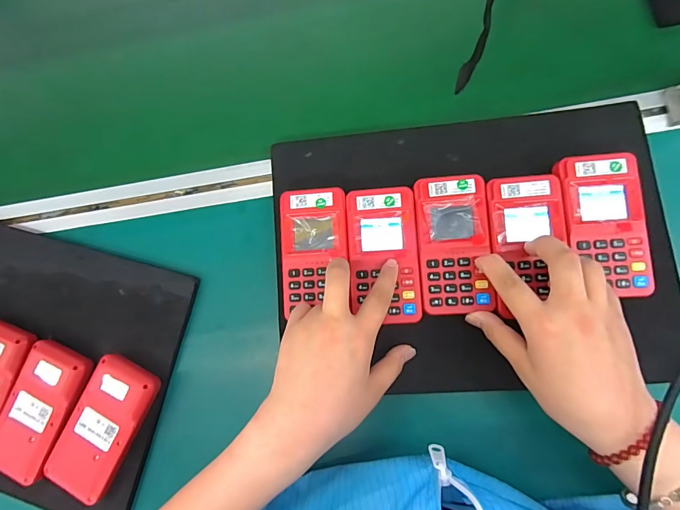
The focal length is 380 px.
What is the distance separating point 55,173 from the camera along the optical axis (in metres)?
0.423

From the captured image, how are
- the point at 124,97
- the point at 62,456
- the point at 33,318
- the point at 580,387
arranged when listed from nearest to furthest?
the point at 580,387
the point at 62,456
the point at 33,318
the point at 124,97

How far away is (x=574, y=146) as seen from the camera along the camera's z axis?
1.190 ft

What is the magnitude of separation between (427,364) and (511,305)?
99 millimetres

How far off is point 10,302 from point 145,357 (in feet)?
0.534

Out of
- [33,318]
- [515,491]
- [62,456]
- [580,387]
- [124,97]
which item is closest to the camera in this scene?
[580,387]

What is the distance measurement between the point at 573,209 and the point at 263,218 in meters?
0.280

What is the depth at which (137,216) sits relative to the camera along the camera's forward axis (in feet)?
1.299

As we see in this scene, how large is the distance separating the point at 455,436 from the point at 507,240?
177 millimetres

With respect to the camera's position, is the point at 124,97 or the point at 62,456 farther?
the point at 124,97

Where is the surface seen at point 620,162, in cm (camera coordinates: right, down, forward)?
(23.5, -7.8, 33.0)

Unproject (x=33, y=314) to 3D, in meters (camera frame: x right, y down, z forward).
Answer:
(-0.315, 0.061, 0.381)

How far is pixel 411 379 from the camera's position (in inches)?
13.74

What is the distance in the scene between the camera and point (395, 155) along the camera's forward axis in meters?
0.381

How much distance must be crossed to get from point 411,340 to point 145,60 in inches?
19.37

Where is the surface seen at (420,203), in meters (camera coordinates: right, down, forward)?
(0.072, -0.046, 0.344)

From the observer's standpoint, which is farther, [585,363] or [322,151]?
[322,151]

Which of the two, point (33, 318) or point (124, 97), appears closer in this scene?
point (33, 318)

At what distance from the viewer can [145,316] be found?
371mm

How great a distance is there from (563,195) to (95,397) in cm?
45.5

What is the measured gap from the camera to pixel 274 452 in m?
0.249

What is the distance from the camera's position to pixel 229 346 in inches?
15.17

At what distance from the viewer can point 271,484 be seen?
25.1 cm
